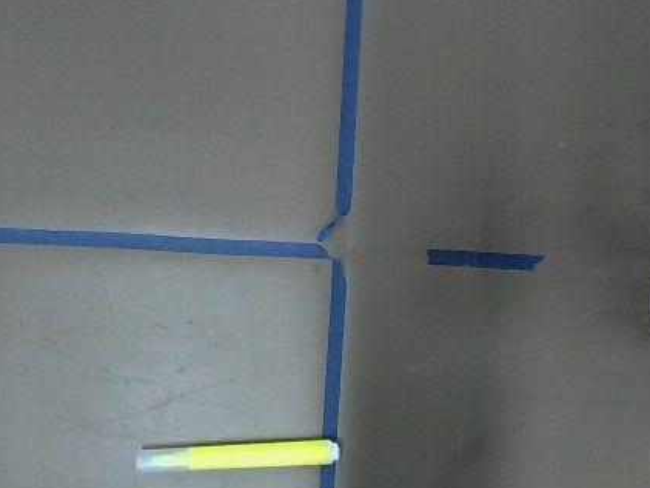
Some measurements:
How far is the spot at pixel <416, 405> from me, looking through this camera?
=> Around 46.2 cm
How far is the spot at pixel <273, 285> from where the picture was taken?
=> Around 46.1 cm
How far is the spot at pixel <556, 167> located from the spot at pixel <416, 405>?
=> Around 17.7 cm
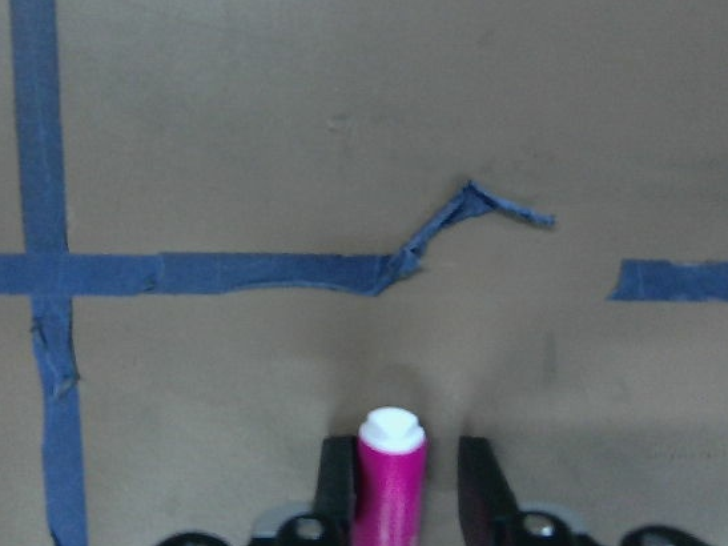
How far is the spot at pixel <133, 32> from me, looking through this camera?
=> Around 13.5 cm
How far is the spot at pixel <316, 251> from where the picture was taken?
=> Around 14.6 cm
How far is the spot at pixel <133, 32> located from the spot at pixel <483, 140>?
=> Around 8.3 cm
